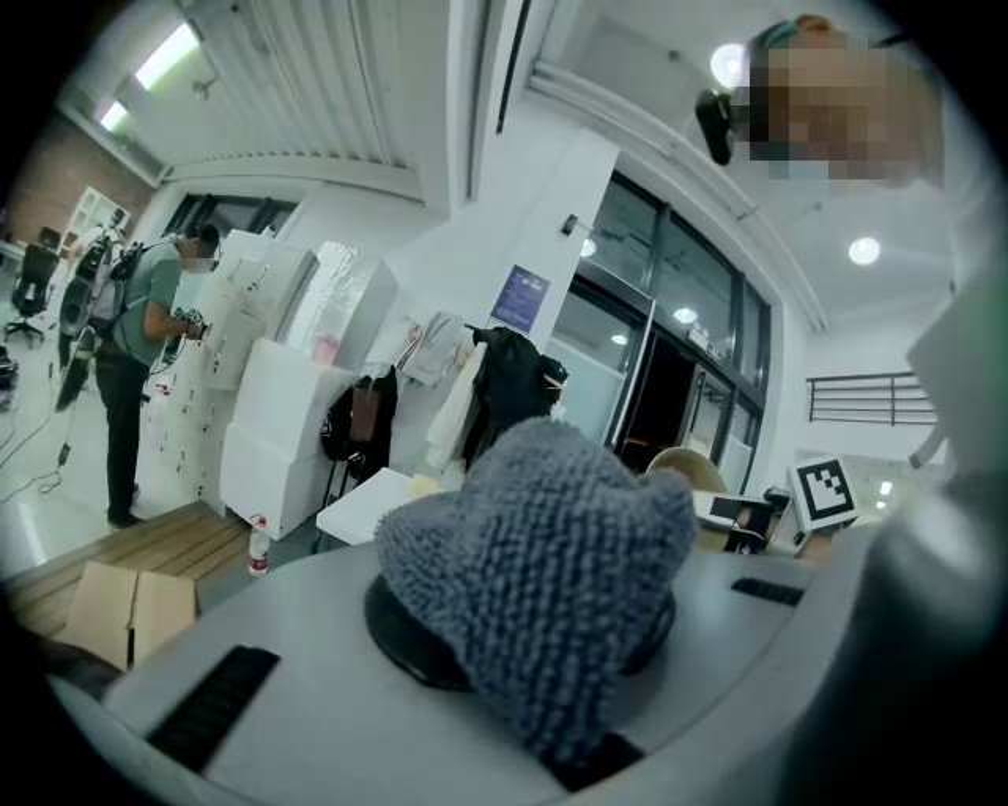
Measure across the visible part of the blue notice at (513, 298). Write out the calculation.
True size ≈ 29.4 cm
Edges: (500, 292), (538, 311)
Size in pixels = √((538 − 500)² + (311 − 292)²) = 42 px
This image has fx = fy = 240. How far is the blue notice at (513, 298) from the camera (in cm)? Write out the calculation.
Depth = focal length × true size ÷ size in pixels = 240 × 29.4 ÷ 42 = 168.0 cm
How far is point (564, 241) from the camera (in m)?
1.660
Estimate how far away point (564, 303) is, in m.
2.092
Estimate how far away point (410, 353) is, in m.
1.163
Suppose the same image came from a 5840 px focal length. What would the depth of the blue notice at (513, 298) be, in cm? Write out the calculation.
Depth = focal length × true size ÷ size in pixels = 5840 × 29.4 ÷ 42 = 4088.0 cm
